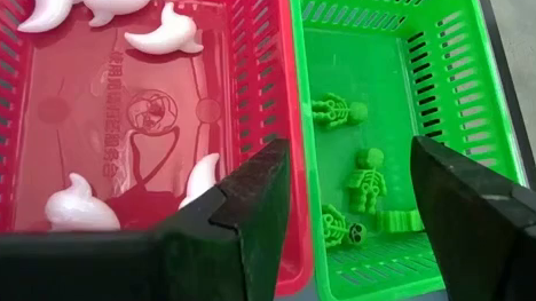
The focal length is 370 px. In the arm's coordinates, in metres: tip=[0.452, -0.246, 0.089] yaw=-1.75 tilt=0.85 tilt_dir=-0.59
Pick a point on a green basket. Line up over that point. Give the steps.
Green basket: pixel (485, 109)
Where the gripper would land: (307, 178)
Offset right in the image ≈ 0.101 m
Offset up in the image ≈ 0.044 m
Image right, in the arm's axes = (cos(yaw), sin(yaw)) = (cos(-1.75), sin(-1.75)) = (-0.178, -0.984)
Image up, in the arm's axes = (-sin(yaw), cos(yaw)) = (0.984, -0.178)
Move = offset right · image right + offset up · image up = 0.101 · (-0.178, -0.984) + 0.044 · (0.984, -0.178) = (0.025, -0.107) m
Goal = tip + move = (0.452, -0.246) + (0.025, -0.107) = (0.477, -0.353) m
Distance to move = √(0.025² + (-0.107)²) = 0.110 m
Lined up before moving (within 0.02 m)? 0.110 ≥ 0.02, so no
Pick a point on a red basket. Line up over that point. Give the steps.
Red basket: pixel (15, 109)
Where the gripper would land: (307, 178)
Offset right in the image ≈ -0.104 m
Offset up in the image ≈ 0.027 m
Image right, in the arm's axes = (cos(yaw), sin(yaw)) = (cos(-1.75), sin(-1.75)) = (-0.178, -0.984)
Image up, in the arm's axes = (-sin(yaw), cos(yaw)) = (0.984, -0.178)
Move = offset right · image right + offset up · image up = -0.104 · (-0.178, -0.984) + 0.027 · (0.984, -0.178) = (0.045, 0.098) m
Goal = tip + move = (0.452, -0.246) + (0.045, 0.098) = (0.497, -0.148) m
Distance to move = √(0.045² + 0.098²) = 0.108 m
Lined up before moving (within 0.02 m)? 0.108 ≥ 0.02, so no
